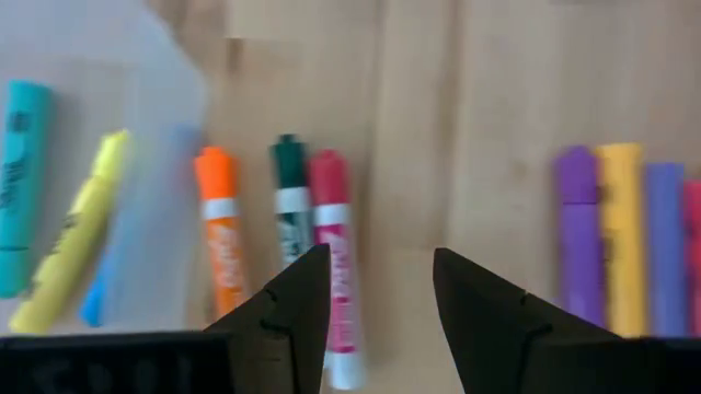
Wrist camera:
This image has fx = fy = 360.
How much farther forward along the gripper's axis is the yellow marker at (59, 271) than the fingertips in inches? That'd be 2.5 in.
Are you pointing at the pink marker at (326, 165) closely enough that the miss is under 0.5 in? No.
Vertically, in the tool's frame, how far is it from the tool tip's line to the orange marker at (215, 165) in inches? Estimate: 0.4 in up.
